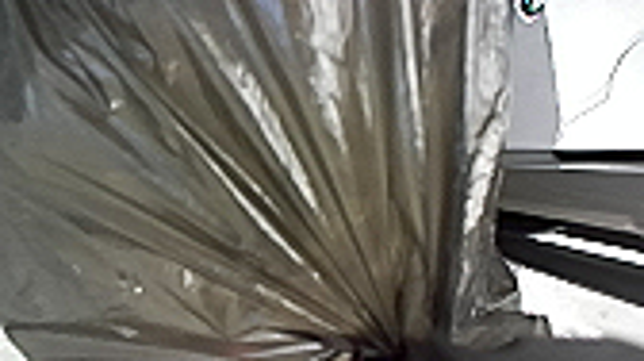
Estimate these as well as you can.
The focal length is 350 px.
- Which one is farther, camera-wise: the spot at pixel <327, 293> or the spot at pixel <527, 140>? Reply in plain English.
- Probably the spot at pixel <527, 140>.
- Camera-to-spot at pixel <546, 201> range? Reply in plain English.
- Looks like 226 millimeters.
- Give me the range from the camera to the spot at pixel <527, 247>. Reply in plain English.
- Roughly 209 millimeters from the viewpoint.
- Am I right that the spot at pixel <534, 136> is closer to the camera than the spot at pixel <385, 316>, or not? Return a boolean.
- False
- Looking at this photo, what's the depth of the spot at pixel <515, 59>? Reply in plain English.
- Its depth is about 556 millimeters.
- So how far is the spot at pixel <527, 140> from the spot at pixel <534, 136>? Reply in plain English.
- I get 18 millimeters.
